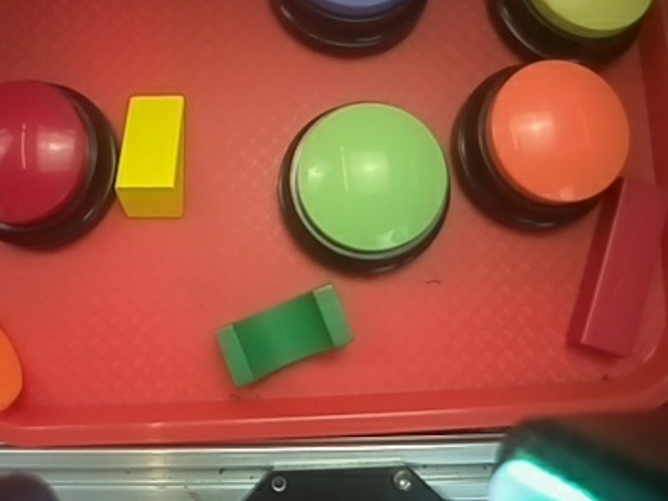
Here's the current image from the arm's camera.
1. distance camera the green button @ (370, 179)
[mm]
270
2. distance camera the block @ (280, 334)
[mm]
275
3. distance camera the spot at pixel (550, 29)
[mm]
300
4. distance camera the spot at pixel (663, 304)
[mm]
312
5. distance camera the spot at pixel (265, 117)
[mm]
306
